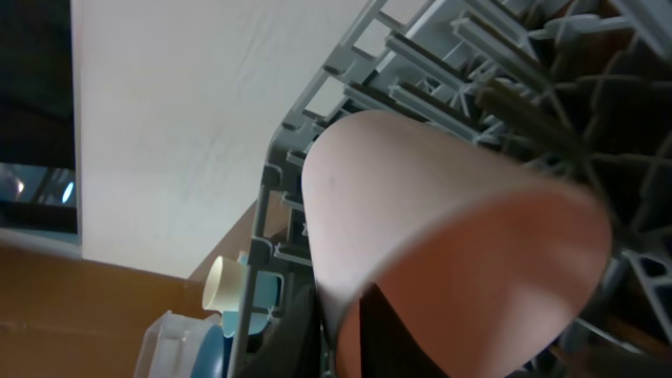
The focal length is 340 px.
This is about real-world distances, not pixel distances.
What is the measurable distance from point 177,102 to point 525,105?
0.53 metres

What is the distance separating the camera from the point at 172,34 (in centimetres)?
44.8

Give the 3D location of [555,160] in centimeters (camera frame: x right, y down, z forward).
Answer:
(12.2, -1.5, 18.6)

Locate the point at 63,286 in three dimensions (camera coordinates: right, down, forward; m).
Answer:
(-0.876, 0.321, 1.097)

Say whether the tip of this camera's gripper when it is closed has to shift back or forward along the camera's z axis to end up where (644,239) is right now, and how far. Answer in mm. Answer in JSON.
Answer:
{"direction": "forward", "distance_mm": 47}

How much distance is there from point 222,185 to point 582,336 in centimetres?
68.0

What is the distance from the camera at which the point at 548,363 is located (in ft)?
0.53

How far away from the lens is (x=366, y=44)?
1.038 ft

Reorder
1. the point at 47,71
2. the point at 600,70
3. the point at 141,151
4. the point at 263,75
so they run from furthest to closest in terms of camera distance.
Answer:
the point at 47,71 → the point at 141,151 → the point at 263,75 → the point at 600,70

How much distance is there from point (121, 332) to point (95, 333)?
0.07m

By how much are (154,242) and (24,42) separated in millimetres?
878

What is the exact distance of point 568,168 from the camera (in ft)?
0.58

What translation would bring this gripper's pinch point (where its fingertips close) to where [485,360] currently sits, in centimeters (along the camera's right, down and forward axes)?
(5.9, 3.2, 3.5)

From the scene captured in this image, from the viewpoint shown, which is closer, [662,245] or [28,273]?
[662,245]

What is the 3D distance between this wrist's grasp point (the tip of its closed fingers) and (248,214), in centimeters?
72.2

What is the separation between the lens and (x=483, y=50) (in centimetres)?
18.7

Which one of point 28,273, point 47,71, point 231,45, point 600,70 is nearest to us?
point 600,70

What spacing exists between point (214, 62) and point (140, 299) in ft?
3.41

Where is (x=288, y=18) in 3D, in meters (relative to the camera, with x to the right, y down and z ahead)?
(-0.055, -0.210, 0.421)

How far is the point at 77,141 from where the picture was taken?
641 mm

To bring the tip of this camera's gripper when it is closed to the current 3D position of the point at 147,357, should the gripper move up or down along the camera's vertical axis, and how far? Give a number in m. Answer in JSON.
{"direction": "down", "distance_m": 0.397}

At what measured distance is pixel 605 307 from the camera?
15.5 centimetres

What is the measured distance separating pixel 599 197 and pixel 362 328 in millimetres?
150

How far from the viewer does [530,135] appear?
6.41 inches

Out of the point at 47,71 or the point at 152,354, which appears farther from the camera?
the point at 47,71

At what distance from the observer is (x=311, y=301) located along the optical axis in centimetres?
8.4

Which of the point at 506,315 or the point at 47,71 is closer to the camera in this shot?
the point at 506,315
